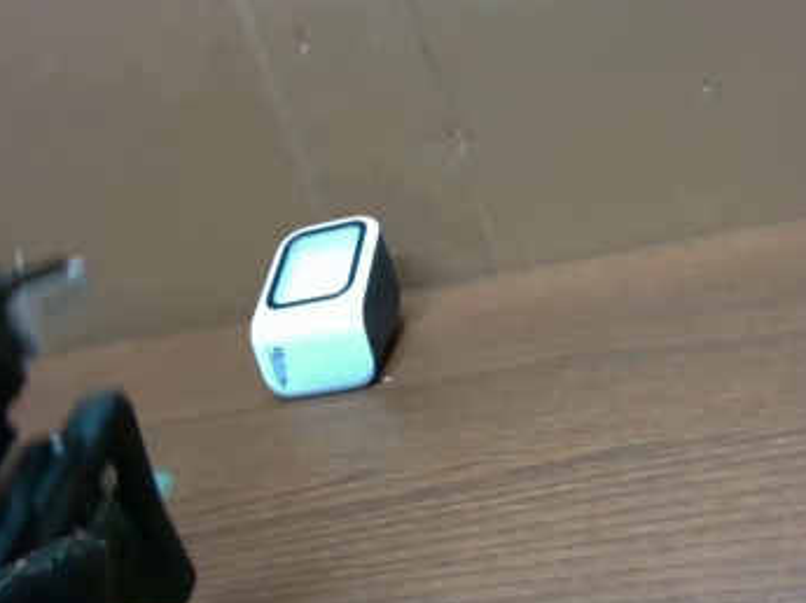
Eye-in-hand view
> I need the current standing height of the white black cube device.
0.087 meters
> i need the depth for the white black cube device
0.526 meters
